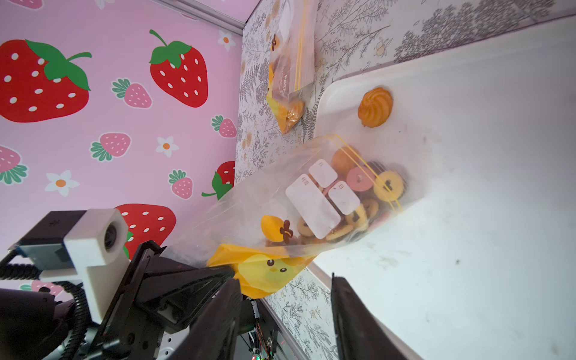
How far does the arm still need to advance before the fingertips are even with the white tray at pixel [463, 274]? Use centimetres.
5.5 cm

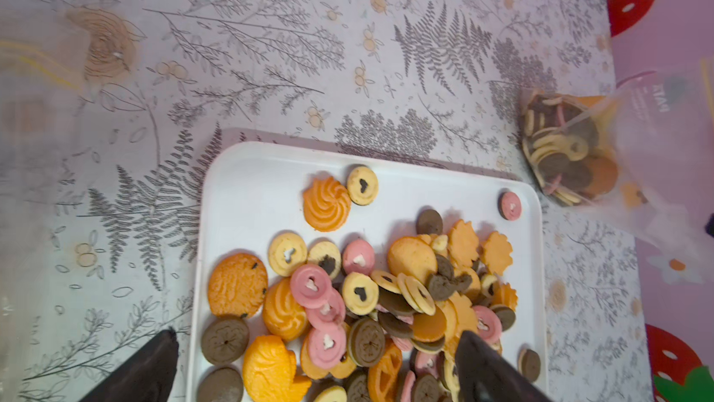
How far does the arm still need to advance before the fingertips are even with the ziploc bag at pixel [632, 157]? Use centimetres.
19.4 cm

